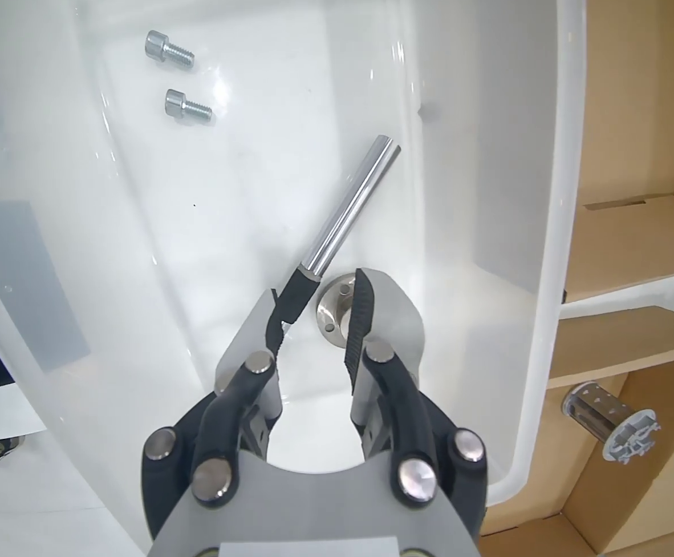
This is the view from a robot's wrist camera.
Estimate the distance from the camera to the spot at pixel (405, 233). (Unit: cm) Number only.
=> 18.9
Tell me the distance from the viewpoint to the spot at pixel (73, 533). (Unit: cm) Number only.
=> 24.3
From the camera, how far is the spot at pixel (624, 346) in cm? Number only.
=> 19.0
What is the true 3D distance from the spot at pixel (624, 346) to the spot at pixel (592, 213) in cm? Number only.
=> 10.2
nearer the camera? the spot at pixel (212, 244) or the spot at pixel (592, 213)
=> spot at pixel (212, 244)
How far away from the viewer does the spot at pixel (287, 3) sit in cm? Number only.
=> 13.4
